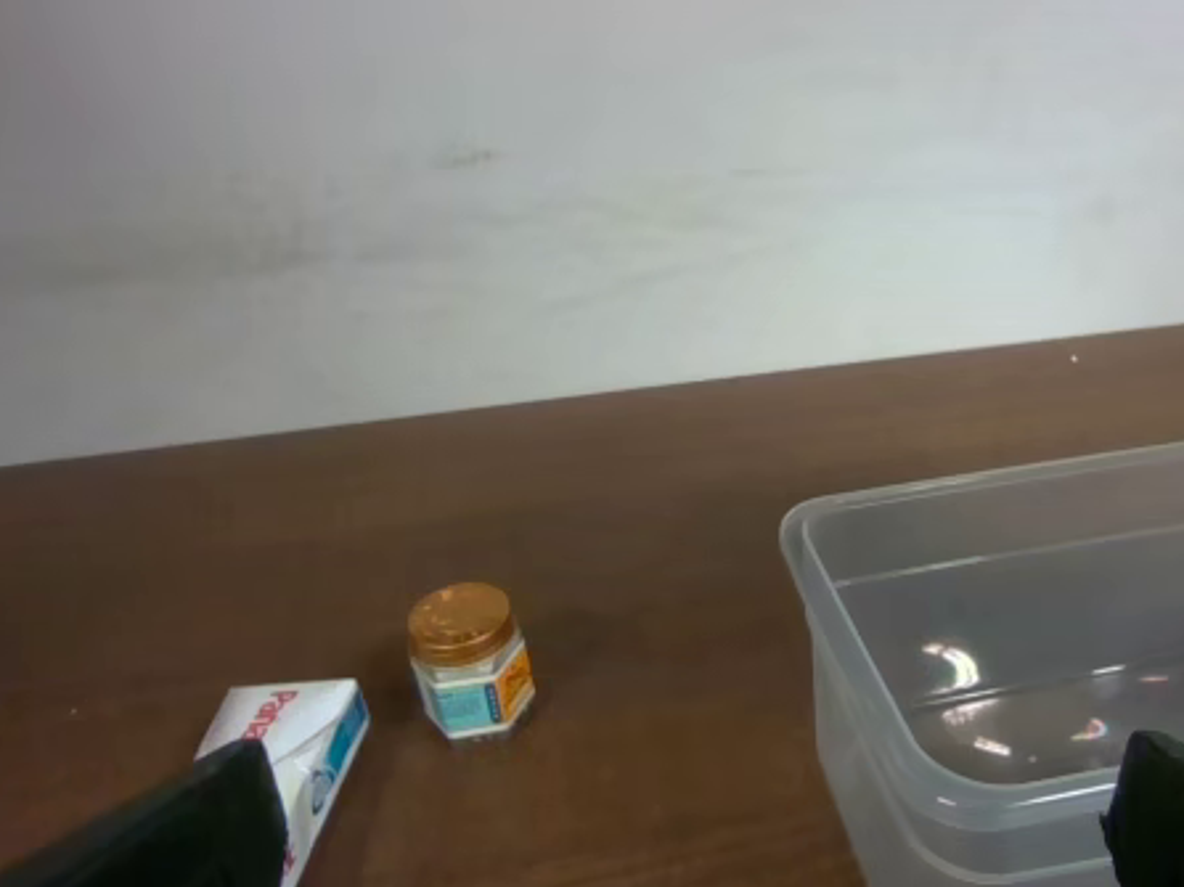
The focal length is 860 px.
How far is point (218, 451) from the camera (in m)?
0.583
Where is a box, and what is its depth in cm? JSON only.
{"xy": [1063, 605], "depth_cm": 32.2}
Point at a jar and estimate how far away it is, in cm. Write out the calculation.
Pixel: (470, 657)
Endpoints: (451, 585), (489, 737)
Span in the image = √((489 − 451)² + (737 − 585)²) = 157 px
Real span ≈ 6.0 cm
Depth = focal length × real span ÷ span in the image = 860 × 6.0 ÷ 157 = 32.9 cm
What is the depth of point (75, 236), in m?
0.525
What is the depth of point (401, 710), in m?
0.353
